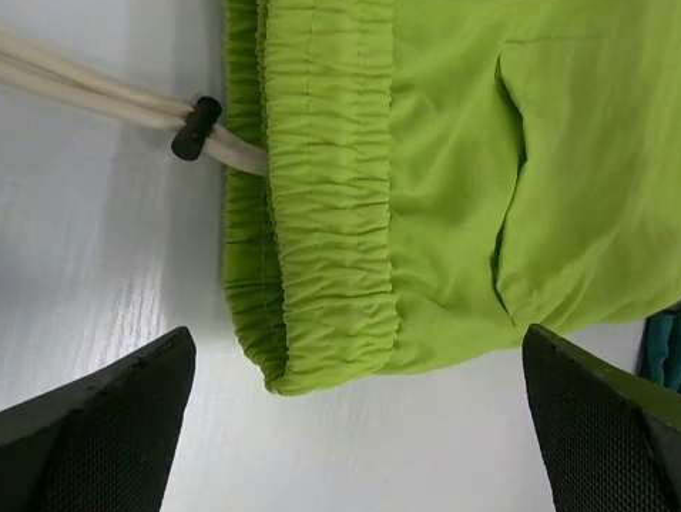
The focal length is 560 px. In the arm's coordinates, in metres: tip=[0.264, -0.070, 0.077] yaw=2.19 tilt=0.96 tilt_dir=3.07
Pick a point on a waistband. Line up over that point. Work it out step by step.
Waistband: pixel (358, 352)
Where the gripper would land: (298, 324)
Offset right in the image ≈ 0.018 m
Offset up in the image ≈ -0.012 m
Image right, in the arm's axes = (cos(yaw), sin(yaw)) = (cos(2.19), sin(2.19)) = (-0.580, 0.814)
Image up, in the arm's axes = (-sin(yaw), cos(yaw)) = (-0.814, -0.580)
Move = offset right × image right + offset up × image up = 0.018 × (-0.580, 0.814) + (-0.012) × (-0.814, -0.580) = (-0.001, 0.022) m
New position = tip + move = (0.264, -0.070) + (-0.001, 0.022) = (0.263, -0.048) m
Length of the move = √((-0.001)² + 0.022²) = 0.022 m
Already lined up (within 0.02 m)? 0.022 ≥ 0.02, so no
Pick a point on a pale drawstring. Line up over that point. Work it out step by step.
Pale drawstring: pixel (44, 67)
Where the gripper would land: (298, 324)
Offset right in the image ≈ -0.052 m
Offset up in the image ≈ 0.072 m
Image right, in the arm's axes = (cos(yaw), sin(yaw)) = (cos(2.19), sin(2.19)) = (-0.580, 0.814)
Image up, in the arm's axes = (-sin(yaw), cos(yaw)) = (-0.814, -0.580)
Move = offset right × image right + offset up × image up = -0.052 × (-0.580, 0.814) + 0.072 × (-0.814, -0.580) = (-0.028, -0.084) m
New position = tip + move = (0.264, -0.070) + (-0.028, -0.084) = (0.236, -0.154) m
Length of the move = √((-0.028)² + (-0.084)²) = 0.089 m
Already lined up (within 0.02 m)? 0.089 ≥ 0.02, so no
